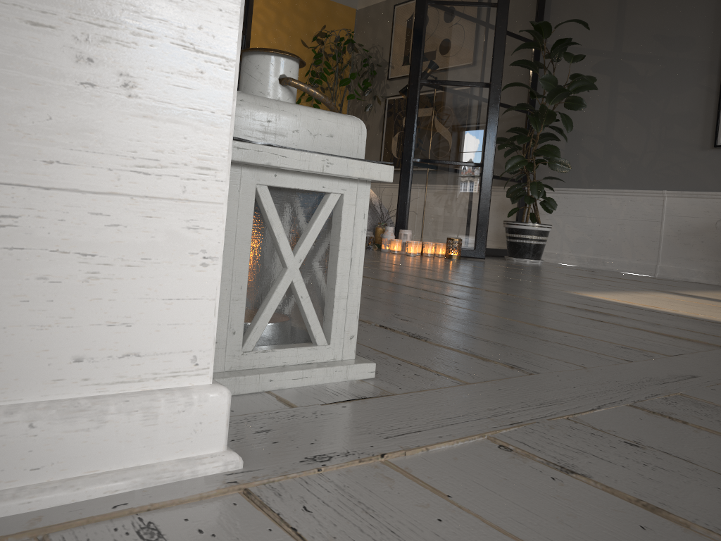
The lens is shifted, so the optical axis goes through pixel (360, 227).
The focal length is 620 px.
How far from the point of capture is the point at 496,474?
2.05 feet

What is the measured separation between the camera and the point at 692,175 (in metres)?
4.18

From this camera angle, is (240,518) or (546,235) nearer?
(240,518)

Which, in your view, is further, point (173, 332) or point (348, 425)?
point (348, 425)

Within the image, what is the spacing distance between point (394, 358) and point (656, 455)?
472 mm

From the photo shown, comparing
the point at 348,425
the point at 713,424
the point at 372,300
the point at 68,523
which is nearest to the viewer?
the point at 68,523

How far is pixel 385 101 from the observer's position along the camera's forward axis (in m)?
6.73

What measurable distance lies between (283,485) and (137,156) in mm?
312

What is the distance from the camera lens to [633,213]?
4.49m

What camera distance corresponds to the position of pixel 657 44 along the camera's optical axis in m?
4.41

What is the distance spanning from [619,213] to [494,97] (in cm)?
129

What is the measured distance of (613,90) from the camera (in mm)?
4667

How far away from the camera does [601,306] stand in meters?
2.21

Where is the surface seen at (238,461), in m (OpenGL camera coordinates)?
(-0.11, -0.21, -0.57)

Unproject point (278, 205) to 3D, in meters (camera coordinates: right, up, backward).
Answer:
(-0.11, 0.03, -0.87)

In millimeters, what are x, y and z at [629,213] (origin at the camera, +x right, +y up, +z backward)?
(1945, 102, -4511)

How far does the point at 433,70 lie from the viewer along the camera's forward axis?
436 centimetres

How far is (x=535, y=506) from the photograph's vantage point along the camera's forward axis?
1.84ft

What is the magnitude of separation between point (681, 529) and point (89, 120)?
60 cm

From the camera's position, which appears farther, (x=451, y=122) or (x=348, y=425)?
(x=451, y=122)

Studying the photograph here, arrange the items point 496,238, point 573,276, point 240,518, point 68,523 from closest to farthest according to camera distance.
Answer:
point 68,523, point 240,518, point 573,276, point 496,238

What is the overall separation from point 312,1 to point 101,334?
692 centimetres

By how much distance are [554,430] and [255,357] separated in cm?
39
